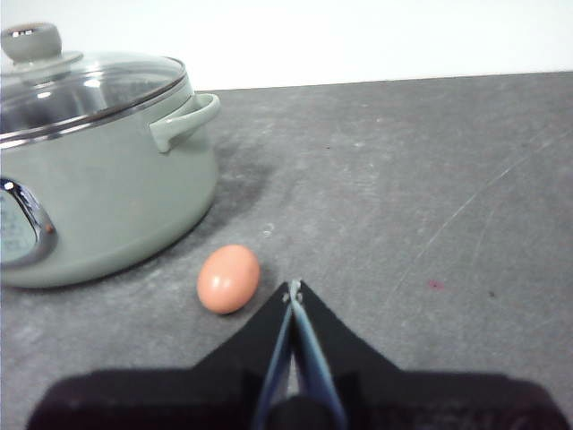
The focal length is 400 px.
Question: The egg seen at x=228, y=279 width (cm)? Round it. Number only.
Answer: 4

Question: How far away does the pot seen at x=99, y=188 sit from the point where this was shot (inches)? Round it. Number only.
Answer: 12

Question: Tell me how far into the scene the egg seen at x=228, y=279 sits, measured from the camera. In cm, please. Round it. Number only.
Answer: 28

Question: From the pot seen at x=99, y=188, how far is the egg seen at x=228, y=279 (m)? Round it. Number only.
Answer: 0.12

